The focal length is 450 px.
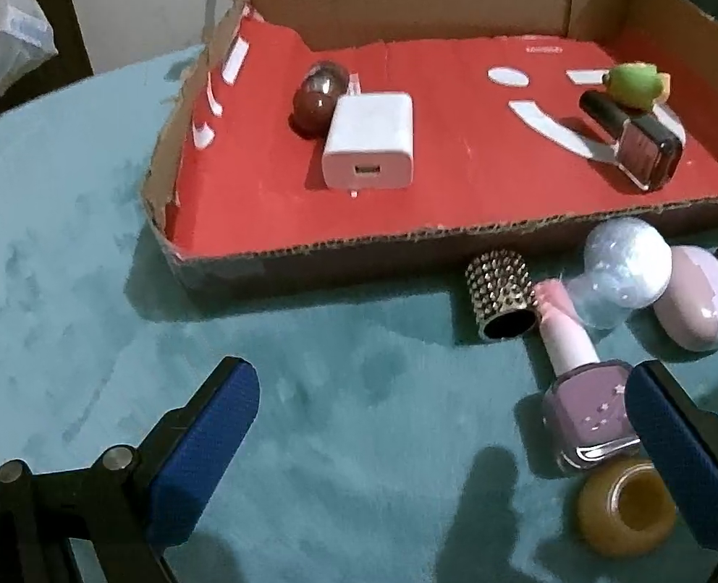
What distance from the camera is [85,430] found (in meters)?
0.16

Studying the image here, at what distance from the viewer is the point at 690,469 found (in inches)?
2.53

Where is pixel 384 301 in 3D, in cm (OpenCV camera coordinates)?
(1.1, 0.4, 18.9)

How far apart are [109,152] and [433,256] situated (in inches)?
10.33

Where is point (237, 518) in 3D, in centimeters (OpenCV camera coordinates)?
(-4.5, 8.0, 14.0)

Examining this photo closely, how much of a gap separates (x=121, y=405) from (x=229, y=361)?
0.320ft

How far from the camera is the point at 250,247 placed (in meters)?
0.20

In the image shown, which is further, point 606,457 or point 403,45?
point 403,45

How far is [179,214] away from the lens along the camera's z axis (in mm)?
171

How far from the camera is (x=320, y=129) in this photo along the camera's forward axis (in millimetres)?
254

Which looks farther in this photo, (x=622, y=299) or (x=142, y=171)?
(x=142, y=171)

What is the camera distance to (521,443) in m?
0.15

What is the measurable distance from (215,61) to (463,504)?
0.25 m

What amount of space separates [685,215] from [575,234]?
5.9cm

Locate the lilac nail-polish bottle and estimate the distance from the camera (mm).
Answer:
[585,404], 134 mm

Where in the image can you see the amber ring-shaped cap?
(623, 508)

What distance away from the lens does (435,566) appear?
12.5 centimetres

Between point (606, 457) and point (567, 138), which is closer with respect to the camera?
point (606, 457)

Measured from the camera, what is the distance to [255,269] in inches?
6.68
